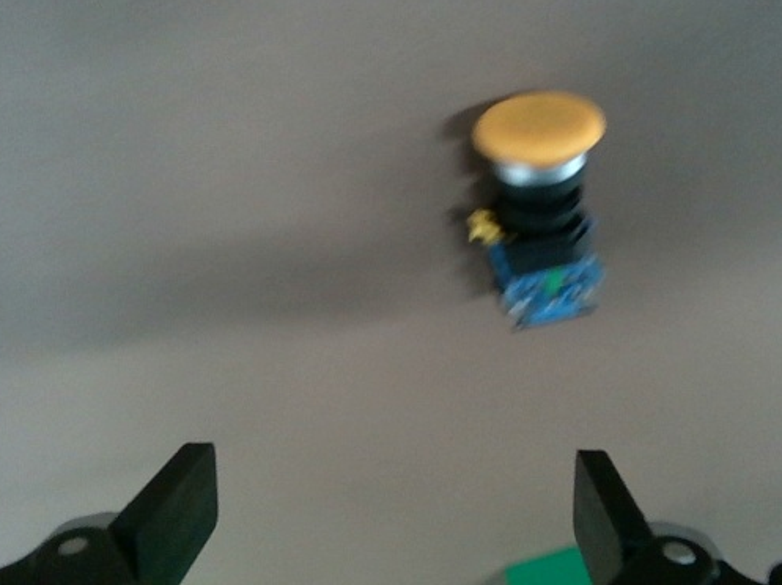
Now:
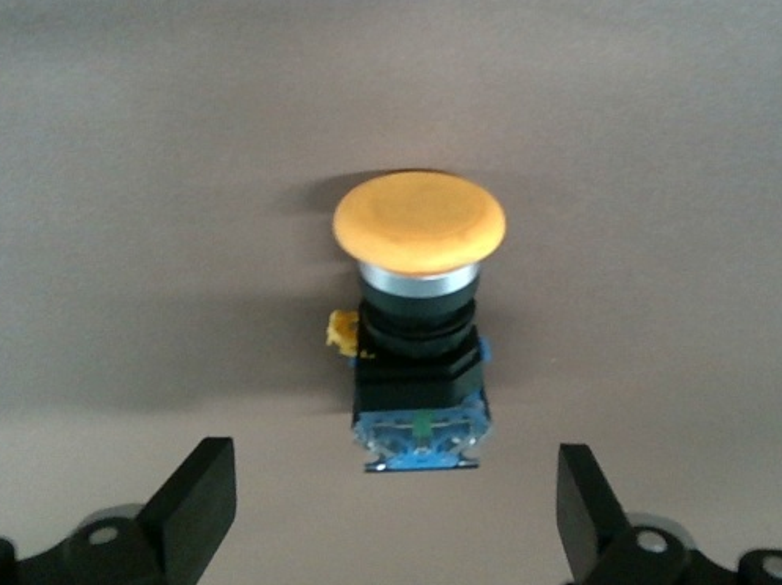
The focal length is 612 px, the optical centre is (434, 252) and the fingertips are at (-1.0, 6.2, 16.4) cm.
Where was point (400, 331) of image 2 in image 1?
[531, 214]
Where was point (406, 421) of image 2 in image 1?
[540, 284]
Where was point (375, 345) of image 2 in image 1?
[514, 229]
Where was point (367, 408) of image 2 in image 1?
[509, 279]
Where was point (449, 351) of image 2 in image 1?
[568, 223]
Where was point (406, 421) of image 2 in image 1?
[540, 284]
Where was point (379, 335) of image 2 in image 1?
[516, 221]
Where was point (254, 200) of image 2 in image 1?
[403, 138]
